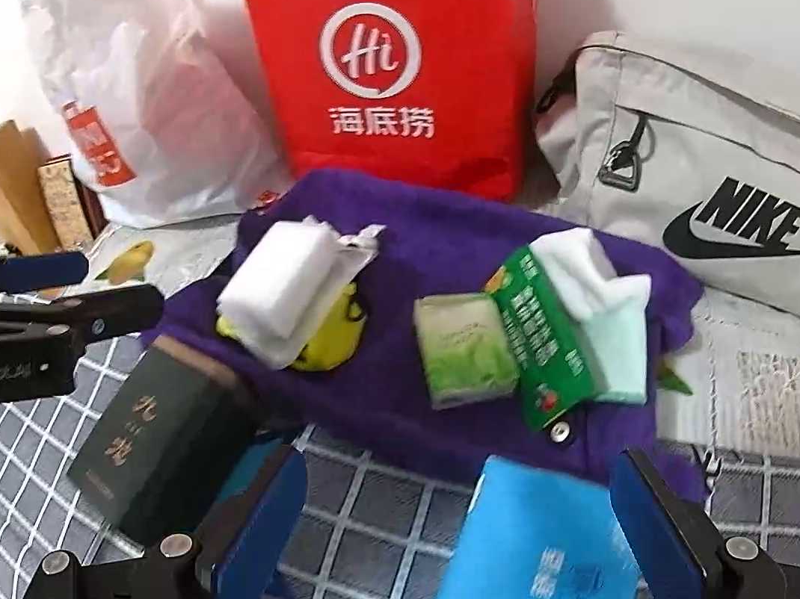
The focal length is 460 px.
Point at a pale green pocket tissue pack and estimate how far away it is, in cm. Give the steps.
Pixel: (465, 353)
Endpoints: (420, 356), (506, 339)
Span in the image = √((506 − 420)² + (356 − 339)²) = 88 px
Actual span ≈ 5.5 cm
Depth = focal length × actual span ÷ span in the image = 460 × 5.5 ÷ 88 = 28.8 cm
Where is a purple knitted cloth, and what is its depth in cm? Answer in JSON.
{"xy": [390, 420], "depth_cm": 24.9}
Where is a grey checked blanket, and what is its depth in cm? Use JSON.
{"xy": [69, 444], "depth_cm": 27.0}
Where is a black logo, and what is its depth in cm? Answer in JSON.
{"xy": [730, 187], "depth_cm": 29.1}
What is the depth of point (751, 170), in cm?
28.2
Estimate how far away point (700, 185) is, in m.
0.299
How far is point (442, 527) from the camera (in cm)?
24.8
